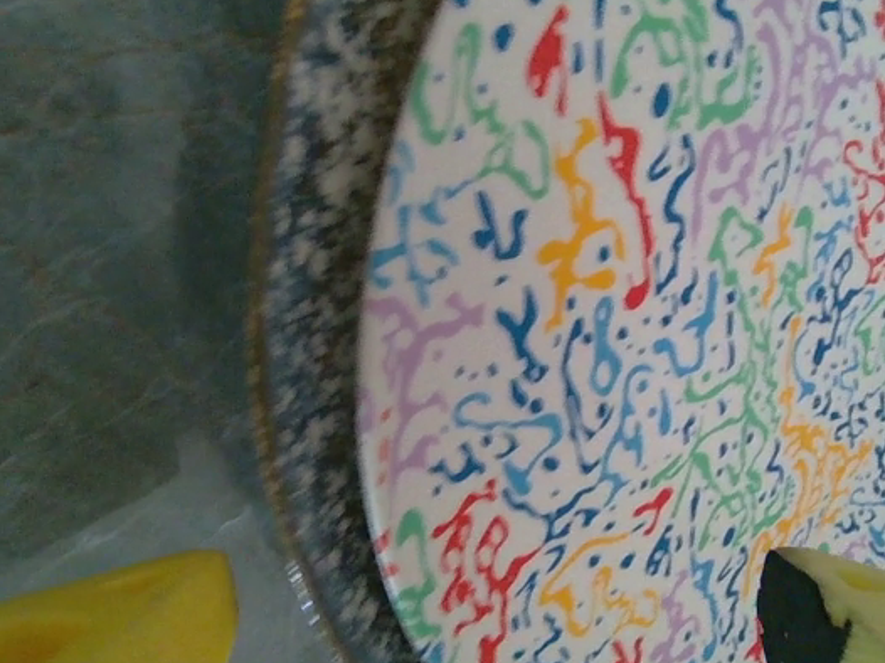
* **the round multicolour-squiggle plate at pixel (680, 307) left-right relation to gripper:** right
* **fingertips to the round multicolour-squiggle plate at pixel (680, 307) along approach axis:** 62 millimetres
